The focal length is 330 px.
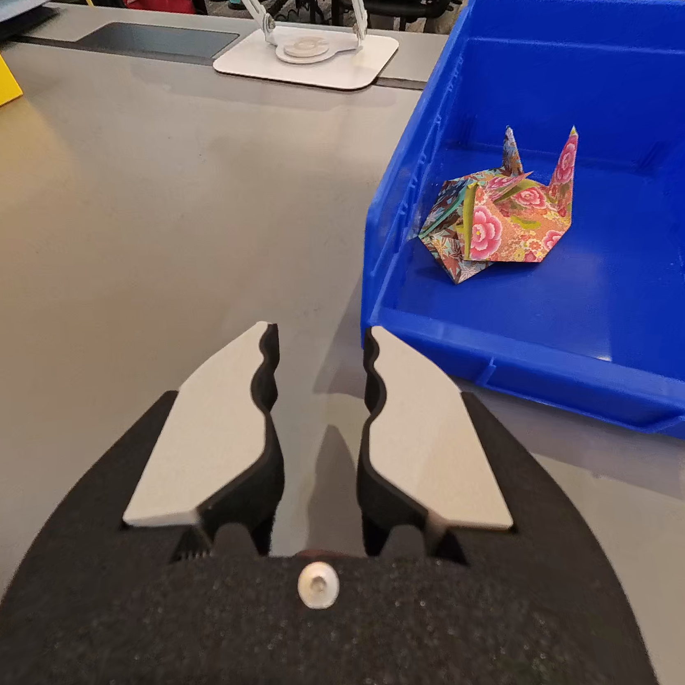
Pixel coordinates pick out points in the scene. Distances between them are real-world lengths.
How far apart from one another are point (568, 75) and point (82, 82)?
1.893 feet

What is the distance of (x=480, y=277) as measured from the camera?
25.2cm

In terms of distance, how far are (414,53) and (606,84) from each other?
0.285 metres

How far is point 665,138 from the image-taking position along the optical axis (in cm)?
30.5

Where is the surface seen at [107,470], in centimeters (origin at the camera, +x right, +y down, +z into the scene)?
(-4.9, 2.7, 6.5)

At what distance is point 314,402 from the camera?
199mm

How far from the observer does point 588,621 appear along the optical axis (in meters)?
0.050

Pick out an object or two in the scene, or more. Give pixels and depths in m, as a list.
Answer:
- grey table [120, 239]: 0.278 m
- blue bin [527, 370]: 0.158 m

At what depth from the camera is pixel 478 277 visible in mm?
252

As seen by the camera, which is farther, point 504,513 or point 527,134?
point 527,134

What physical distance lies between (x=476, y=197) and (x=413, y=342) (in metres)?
0.121

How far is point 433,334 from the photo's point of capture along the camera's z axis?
165mm

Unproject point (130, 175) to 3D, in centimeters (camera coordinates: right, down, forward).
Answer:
(-21.4, -16.7, 32.8)

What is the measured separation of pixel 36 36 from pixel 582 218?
856mm

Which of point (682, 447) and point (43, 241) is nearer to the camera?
point (682, 447)

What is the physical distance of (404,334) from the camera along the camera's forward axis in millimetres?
167

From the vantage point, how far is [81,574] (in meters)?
0.049

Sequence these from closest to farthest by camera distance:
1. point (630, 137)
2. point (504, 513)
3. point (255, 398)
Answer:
point (504, 513) → point (255, 398) → point (630, 137)
